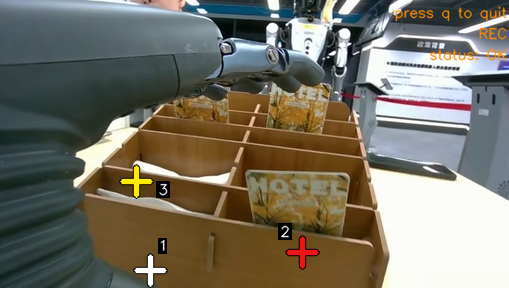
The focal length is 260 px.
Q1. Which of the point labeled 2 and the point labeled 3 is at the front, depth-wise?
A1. The point labeled 2.

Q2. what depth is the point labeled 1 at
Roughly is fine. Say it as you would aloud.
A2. Six inches.

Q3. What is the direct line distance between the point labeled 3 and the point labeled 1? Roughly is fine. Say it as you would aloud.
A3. Two inches.

